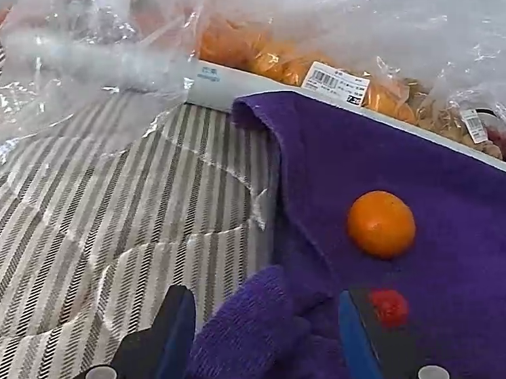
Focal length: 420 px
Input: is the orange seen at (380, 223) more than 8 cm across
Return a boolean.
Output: false
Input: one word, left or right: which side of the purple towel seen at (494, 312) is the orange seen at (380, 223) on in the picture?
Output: left
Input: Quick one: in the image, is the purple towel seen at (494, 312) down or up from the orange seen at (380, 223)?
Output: down
